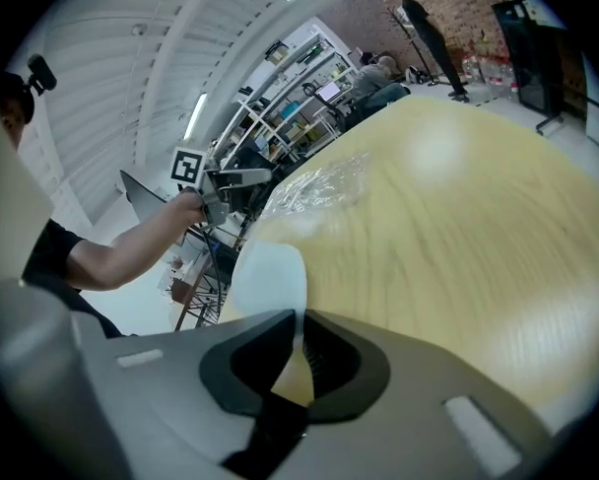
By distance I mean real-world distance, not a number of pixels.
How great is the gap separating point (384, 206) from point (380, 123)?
29.9 cm

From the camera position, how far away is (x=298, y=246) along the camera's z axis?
247mm

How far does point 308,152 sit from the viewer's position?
10.078 feet

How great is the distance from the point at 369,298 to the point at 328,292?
0.05 m

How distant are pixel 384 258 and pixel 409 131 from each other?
0.844ft

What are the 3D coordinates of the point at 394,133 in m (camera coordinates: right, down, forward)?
(0.190, -0.212, 0.227)

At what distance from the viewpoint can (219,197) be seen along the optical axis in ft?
0.82

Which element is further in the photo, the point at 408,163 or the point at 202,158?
the point at 202,158

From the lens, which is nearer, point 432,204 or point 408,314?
point 408,314

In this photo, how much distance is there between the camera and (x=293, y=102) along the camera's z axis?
2221 millimetres

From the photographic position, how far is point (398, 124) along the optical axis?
0.760ft

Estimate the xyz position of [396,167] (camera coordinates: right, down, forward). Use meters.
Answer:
(0.142, -0.106, 0.181)

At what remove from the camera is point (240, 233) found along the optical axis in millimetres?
3556

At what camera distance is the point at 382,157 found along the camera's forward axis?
0.706 ft

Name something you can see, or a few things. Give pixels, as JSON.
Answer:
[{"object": "slipper", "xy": [268, 277]}]

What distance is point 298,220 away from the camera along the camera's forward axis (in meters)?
0.30

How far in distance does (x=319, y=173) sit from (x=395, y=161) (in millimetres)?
205

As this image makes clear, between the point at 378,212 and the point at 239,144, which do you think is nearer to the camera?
the point at 378,212
